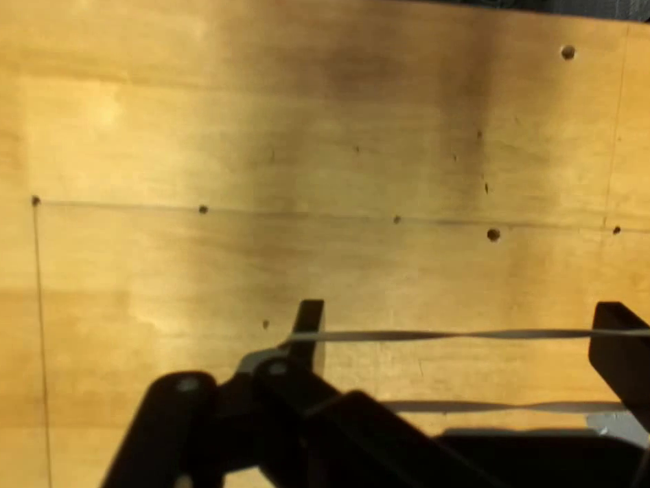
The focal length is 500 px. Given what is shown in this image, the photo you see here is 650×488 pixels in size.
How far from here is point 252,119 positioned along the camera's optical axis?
32.8 cm

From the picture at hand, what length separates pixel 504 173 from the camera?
334 millimetres

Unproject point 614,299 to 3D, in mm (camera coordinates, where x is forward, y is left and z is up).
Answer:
(347, -209, -40)

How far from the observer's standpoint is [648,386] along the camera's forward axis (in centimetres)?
12.3

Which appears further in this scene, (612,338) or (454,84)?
(454,84)

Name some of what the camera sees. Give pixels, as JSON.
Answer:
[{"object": "pale rubber band", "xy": [452, 335]}]

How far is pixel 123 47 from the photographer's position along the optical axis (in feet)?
1.05

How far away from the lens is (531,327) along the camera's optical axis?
1.146 feet

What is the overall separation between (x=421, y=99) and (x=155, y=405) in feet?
0.90

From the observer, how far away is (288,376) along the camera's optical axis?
0.11m

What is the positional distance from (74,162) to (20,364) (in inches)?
5.44

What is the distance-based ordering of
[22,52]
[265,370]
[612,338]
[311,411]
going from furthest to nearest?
[22,52], [612,338], [265,370], [311,411]

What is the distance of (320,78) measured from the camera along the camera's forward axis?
1.064ft

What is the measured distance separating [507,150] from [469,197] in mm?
40

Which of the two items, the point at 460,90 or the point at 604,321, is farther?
the point at 460,90

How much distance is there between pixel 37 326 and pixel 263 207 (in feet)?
0.54

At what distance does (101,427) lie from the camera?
35.5 cm

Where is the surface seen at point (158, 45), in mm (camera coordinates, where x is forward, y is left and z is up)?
(321, 101, 122)
